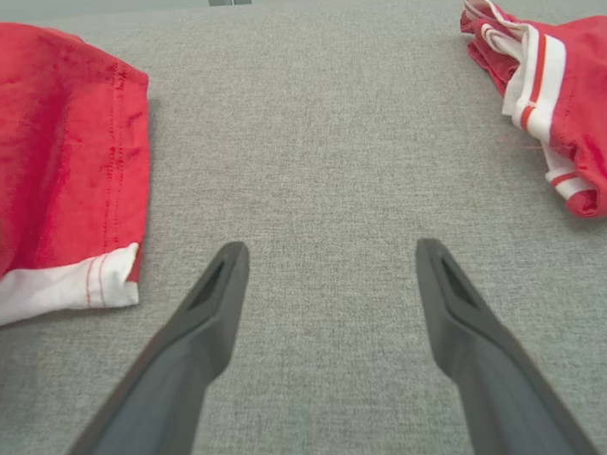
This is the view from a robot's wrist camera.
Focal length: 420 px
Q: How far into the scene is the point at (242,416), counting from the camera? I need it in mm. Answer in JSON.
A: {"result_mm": 143}
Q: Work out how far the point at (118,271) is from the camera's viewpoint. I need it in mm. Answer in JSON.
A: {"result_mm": 167}
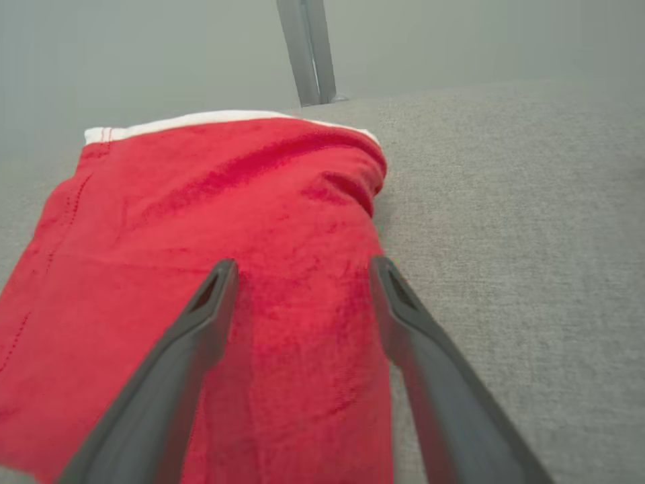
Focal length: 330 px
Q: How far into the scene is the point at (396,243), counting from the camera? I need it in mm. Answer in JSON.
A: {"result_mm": 176}
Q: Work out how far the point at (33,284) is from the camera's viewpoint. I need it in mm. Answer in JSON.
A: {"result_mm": 127}
